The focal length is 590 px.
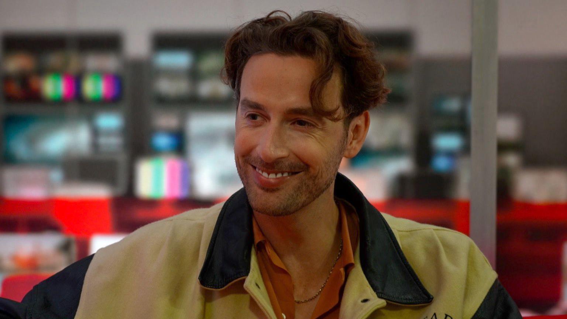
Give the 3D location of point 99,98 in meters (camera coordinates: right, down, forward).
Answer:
(-1.10, -0.36, 3.52)

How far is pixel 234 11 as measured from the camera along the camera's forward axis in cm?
336

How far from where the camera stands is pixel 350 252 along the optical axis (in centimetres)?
166

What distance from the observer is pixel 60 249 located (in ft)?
11.5

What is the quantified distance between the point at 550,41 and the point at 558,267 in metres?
1.14

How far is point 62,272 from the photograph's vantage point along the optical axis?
1.63 meters

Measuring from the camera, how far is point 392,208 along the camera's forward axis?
11.6 feet

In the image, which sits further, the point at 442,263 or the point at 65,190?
the point at 65,190

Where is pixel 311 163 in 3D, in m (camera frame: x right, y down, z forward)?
(0.07, 0.01, 1.56)

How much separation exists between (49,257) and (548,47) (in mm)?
2989

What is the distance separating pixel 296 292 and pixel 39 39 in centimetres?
262

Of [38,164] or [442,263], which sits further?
[38,164]

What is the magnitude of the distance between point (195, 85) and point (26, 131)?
1.06 meters

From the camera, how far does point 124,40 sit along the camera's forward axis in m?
3.54

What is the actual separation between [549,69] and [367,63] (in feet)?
5.25

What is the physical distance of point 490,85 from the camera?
2.46 metres

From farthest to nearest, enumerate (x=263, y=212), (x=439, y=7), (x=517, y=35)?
(x=439, y=7) → (x=517, y=35) → (x=263, y=212)

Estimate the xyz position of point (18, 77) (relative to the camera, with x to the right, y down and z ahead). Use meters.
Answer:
(-1.60, -0.49, 3.55)

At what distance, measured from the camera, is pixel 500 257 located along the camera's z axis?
2787 millimetres

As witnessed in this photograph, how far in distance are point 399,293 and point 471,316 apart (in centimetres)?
20

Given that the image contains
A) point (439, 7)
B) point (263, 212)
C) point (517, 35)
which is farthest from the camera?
point (439, 7)

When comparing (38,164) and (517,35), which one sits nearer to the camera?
(517,35)

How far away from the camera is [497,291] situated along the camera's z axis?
1646 millimetres
